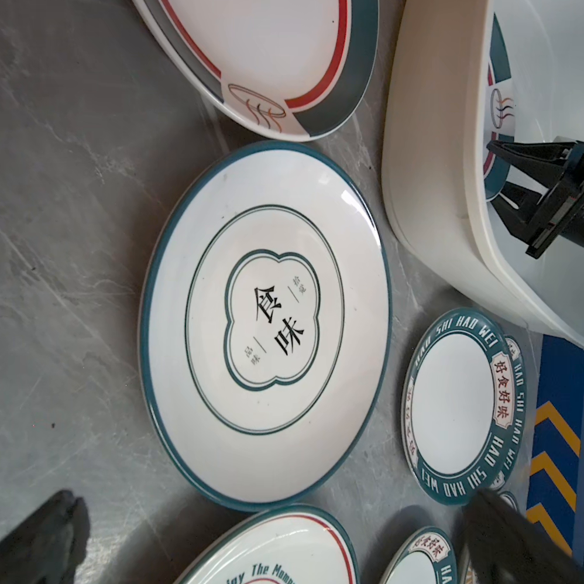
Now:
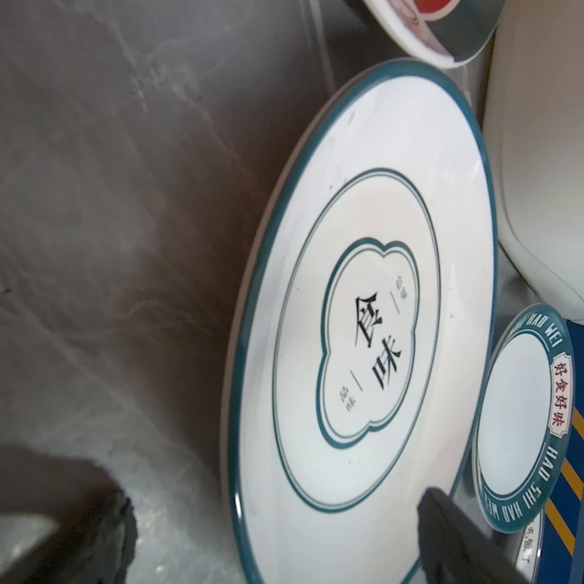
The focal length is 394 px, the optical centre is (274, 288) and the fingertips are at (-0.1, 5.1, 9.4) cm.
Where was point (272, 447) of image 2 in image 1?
[188, 378]
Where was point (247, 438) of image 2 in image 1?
[157, 364]
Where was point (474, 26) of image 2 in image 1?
[339, 109]
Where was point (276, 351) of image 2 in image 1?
[186, 315]
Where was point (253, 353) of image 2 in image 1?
[157, 304]
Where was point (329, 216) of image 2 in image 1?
[225, 235]
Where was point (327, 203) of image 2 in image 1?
[221, 227]
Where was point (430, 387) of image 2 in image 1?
[339, 361]
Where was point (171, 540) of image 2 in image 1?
[122, 420]
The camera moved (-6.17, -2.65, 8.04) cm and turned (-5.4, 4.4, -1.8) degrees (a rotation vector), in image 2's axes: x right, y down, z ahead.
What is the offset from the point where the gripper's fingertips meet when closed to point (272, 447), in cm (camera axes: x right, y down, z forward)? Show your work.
Match in image 1: (188, 378)
Lens distortion: small
Without the rotation = (188, 378) rotated by (5.4, -4.4, 1.8) degrees = (155, 338)
Parallax in x = 155 − 272 = -117 px
Pixels from centre = 155 − 274 = -119 px
Depth = (focal length × move right − pixels from centre × move ahead) / parallax = (394 × (-6.17) − (-119) × 8.04) / (-117) = (-2430.98 − (-956.76)) / (-117) = -1474.22 / (-117) = 12.6 cm
Right of the camera ≈ -0.1 cm
Down from the camera ≈ 4.8 cm
Offset = (right, down, depth) − fingertips = (-0.1, 4.8, 12.6) − (-0.1, 5.1, 9.4) = (0.0, -0.3, 3.2) cm
Between the fingers? no
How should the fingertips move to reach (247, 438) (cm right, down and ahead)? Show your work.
Match in image 1: (157, 364)
Lens distortion: small
Without the rotation = (157, 364) rotated by (5.4, -4.4, 1.8) degrees = (123, 323)
Parallax in x = 123 − 247 = -124 px
Pixels from centre = 123 − 274 = -151 px
Depth = (focal length × move right − pixels from centre × move ahead) / parallax = (394 × (-6.17) − (-151) × 8.04) / (-124) = (-2430.98 − (-1214.04)) / (-124) = -1216.94 / (-124) = 9.8 cm
Right of the camera ≈ -0.7 cm
Down from the camera ≈ 3.5 cm
Offset = (right, down, depth) − fingertips = (-0.7, 3.5, 9.8) − (-0.1, 5.1, 9.4) = (-0.6, -1.6, 0.4) cm
Between the fingers? maybe
